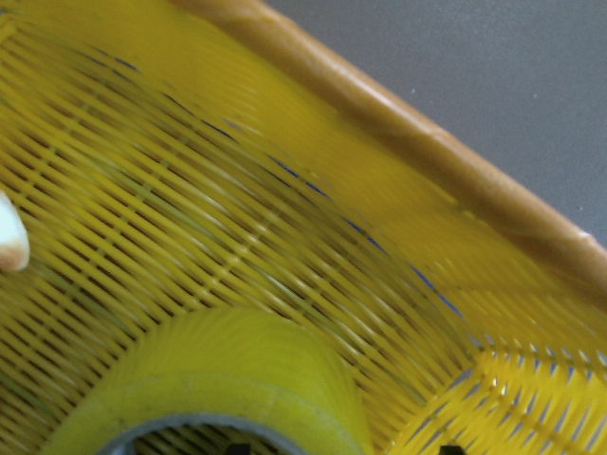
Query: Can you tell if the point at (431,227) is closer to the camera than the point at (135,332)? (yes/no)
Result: yes
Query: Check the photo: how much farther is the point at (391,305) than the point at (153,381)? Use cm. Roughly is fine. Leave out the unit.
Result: 5
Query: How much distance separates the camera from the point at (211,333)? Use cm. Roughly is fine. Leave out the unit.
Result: 14
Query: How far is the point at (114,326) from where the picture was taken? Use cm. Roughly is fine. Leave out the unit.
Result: 17
